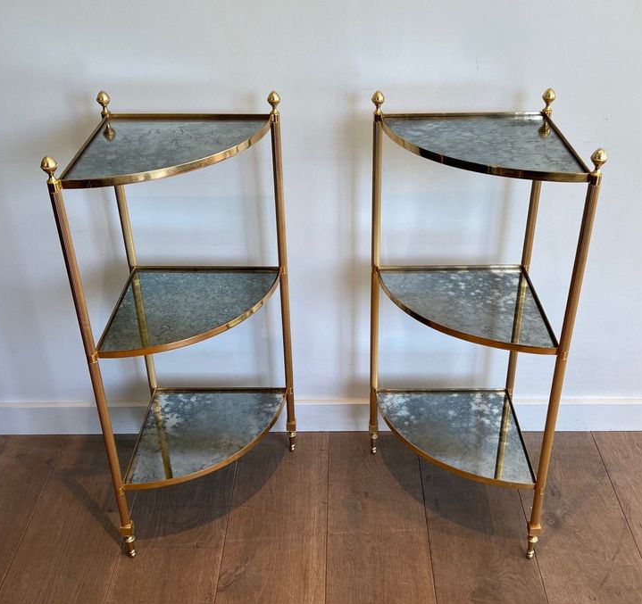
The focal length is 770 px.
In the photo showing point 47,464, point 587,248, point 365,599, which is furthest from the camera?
point 47,464

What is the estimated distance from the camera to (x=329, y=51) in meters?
1.65

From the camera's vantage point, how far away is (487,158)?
4.66 ft

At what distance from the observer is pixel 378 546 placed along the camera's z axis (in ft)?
5.94

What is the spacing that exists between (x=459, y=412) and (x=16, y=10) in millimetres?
1394

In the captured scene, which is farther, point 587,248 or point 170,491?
point 170,491

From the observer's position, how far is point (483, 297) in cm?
176

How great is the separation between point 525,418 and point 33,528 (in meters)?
1.31

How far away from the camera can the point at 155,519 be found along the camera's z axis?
1.90 m

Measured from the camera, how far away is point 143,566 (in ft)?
5.85

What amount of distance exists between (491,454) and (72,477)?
3.57 ft

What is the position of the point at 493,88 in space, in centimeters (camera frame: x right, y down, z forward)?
(38, -47, 168)

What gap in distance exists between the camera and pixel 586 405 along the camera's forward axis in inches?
82.5

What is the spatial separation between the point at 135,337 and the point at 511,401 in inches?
38.8

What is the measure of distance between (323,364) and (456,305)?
47cm

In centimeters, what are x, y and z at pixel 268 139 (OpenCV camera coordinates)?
(-12, -37, 173)

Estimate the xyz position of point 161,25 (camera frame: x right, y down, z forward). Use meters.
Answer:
(-0.34, -0.59, 1.62)

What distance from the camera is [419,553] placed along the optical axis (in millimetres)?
1793

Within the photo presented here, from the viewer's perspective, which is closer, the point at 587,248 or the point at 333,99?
the point at 587,248

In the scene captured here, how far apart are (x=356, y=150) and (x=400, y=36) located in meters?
0.27

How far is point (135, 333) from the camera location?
1.68 m

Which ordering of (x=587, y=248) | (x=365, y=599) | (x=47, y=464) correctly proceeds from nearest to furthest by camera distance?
(x=587, y=248)
(x=365, y=599)
(x=47, y=464)

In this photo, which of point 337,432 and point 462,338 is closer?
point 462,338
